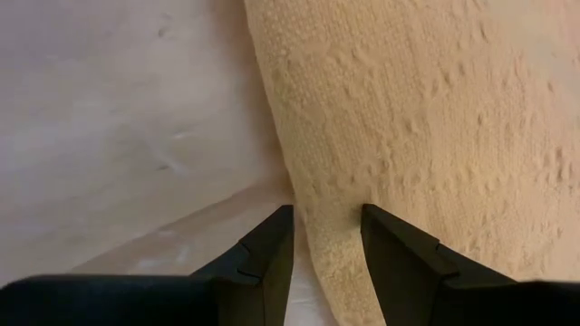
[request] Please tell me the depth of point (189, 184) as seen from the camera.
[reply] 113mm
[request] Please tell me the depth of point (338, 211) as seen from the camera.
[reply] 114mm
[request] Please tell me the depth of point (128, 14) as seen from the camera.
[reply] 104mm
